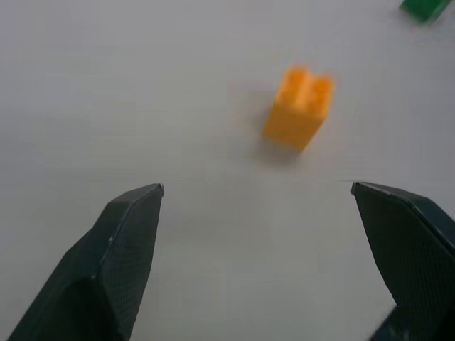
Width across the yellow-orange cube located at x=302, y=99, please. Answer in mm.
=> 29 millimetres
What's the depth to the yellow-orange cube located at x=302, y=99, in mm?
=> 156 millimetres
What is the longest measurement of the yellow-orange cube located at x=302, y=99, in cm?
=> 4.4 centimetres
